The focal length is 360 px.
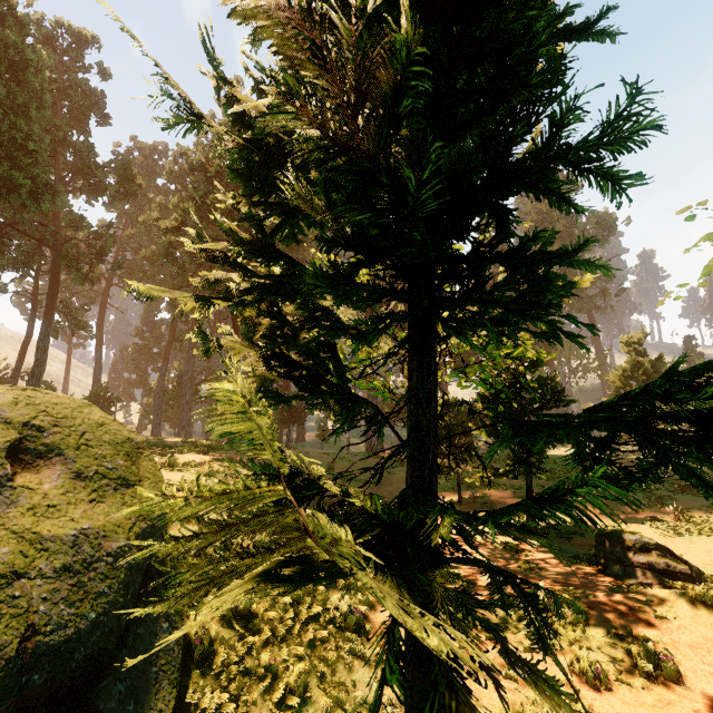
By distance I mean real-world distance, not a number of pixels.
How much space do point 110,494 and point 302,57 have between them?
6213 mm

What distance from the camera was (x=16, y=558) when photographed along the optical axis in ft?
13.4

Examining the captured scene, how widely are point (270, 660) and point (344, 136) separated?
23.9ft

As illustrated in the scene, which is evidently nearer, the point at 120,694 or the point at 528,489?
the point at 120,694

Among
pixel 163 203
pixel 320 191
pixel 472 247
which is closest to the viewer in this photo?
pixel 320 191

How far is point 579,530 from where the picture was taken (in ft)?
50.5

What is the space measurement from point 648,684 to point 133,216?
48665 mm

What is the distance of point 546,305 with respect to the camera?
3.04 meters

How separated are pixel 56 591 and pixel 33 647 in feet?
1.76

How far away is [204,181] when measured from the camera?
25.4 metres

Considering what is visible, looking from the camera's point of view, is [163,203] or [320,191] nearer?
[320,191]

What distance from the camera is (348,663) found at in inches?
246

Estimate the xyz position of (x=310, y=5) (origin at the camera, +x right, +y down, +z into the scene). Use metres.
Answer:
(-0.47, -3.56, 3.61)

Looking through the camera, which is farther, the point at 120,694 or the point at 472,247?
the point at 120,694

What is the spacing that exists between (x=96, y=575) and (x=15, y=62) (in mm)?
26209

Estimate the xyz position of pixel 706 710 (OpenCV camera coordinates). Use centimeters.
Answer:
(558, 563, 568)

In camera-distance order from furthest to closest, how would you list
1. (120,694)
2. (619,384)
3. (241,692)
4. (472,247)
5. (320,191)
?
(619,384) > (241,692) > (120,694) > (472,247) > (320,191)

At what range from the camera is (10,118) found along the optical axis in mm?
17906

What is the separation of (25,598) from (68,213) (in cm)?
3701

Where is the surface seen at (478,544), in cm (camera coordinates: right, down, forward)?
(472, 727, 1380)

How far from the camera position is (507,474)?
15625 mm

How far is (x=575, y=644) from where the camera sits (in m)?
7.12

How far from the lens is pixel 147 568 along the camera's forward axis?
5.28 metres
